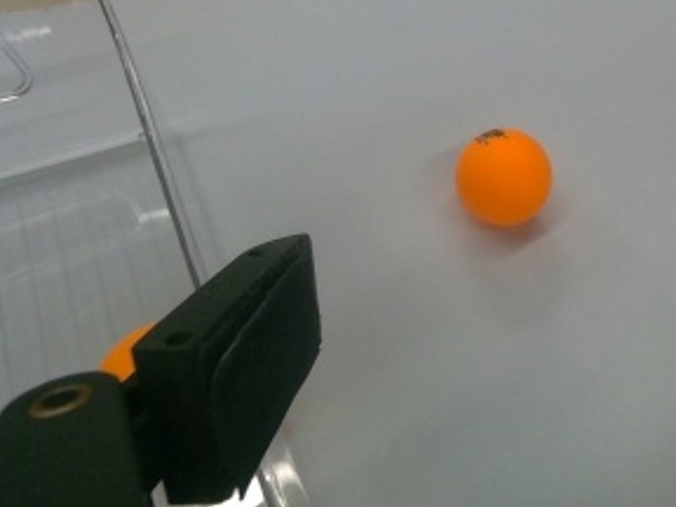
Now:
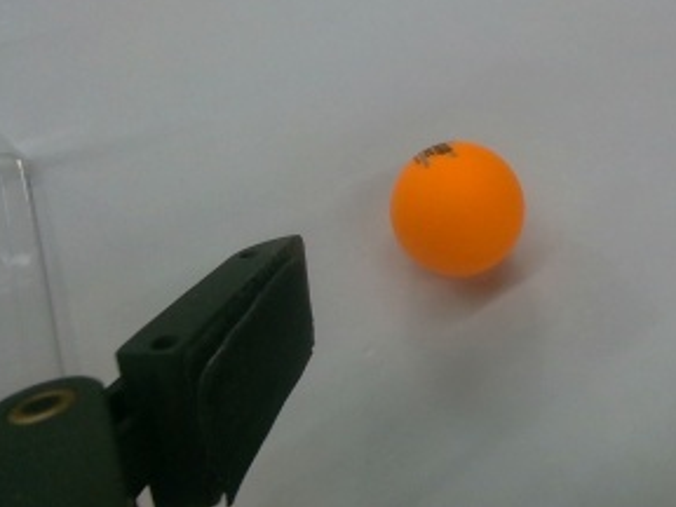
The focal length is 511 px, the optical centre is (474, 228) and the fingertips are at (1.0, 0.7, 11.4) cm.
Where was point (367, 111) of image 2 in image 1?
[428, 103]
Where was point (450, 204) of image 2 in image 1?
[503, 171]
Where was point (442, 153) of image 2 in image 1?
[497, 136]
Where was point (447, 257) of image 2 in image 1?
[493, 212]
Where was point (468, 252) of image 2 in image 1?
[509, 209]
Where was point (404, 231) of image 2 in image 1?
[464, 191]
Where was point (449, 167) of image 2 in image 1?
[501, 147]
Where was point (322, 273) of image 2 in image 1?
[400, 222]
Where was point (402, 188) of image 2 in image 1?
[465, 160]
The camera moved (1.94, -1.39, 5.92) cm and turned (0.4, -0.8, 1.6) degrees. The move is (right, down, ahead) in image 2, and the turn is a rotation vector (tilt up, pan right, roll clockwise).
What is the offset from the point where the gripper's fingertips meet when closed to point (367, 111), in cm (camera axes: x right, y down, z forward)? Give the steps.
Match in image 1: (428, 103)
Lens distortion: small
With the camera's turn undone = (428, 103) rotated by (-0.4, 0.8, -1.6) degrees = (432, 108)
Shift in x = 432 − 367 = 65 px
Pixels from centre = 432 − 474 = -42 px
Depth = (focal length × move right − pixels from centre × move ahead) / shift = (511 × 1.94 − (-42) × 5.92) / 65 = (991.34 − (-248.64)) / 65 = 1239.98 / 65 = 19.1 cm
Right of the camera = (x − centre x) × depth / focal length = (367 − 474) × 19.1 / 511 = -4.0 cm
Down from the camera = (y − centre y) × depth / focal length = (111 − 228) × 19.1 / 511 = -4.4 cm
Offset = (right, down, depth) − fingertips = (-4.0, -4.4, 19.1) − (1.0, 0.7, 11.4) = (-5.0, -5.1, 7.7) cm
Between the fingers? no
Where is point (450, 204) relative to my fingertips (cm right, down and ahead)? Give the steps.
Match in image 1: (503, 171)
Lens distortion: small
With the camera's turn undone = (503, 171) rotated by (-0.4, 0.8, -1.6) degrees = (509, 174)
Shift in x = 509 − 450 = 59 px
Pixels from centre = 509 − 474 = 35 px
Depth = (focal length × move right − pixels from centre × move ahead) / shift = (511 × 1.94 − 35 × 5.92) / 59 = (991.34 − 207.2) / 59 = 784.14 / 59 = 13.3 cm
Right of the camera = (x − centre x) × depth / focal length = (450 − 474) × 13.3 / 511 = -0.6 cm
Down from the camera = (y − centre y) × depth / focal length = (204 − 228) × 13.3 / 511 = -0.6 cm
Offset = (right, down, depth) − fingertips = (-0.6, -0.6, 13.3) − (1.0, 0.7, 11.4) = (-1.6, -1.3, 1.9) cm
Between the fingers? no
